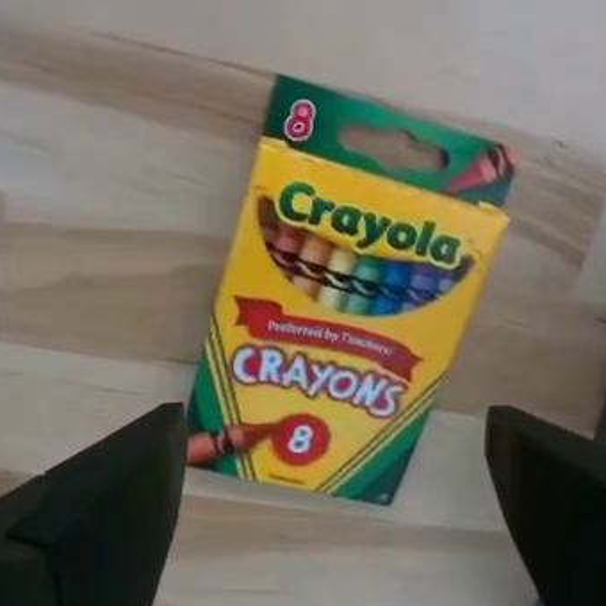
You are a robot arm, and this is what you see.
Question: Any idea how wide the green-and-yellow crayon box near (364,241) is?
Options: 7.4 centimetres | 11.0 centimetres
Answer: 7.4 centimetres

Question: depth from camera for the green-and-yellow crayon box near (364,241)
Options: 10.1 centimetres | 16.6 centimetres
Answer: 16.6 centimetres

